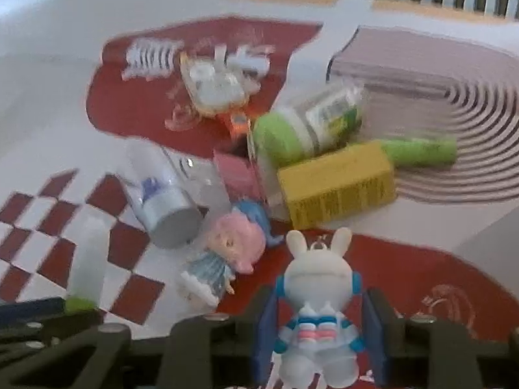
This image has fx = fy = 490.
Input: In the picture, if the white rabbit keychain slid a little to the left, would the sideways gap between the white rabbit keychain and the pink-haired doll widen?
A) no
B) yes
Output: A
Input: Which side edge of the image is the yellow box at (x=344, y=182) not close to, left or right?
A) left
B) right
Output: A
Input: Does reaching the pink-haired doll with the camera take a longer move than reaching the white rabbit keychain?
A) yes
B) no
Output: A
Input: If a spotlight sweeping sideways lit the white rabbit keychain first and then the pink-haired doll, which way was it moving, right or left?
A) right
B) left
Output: B
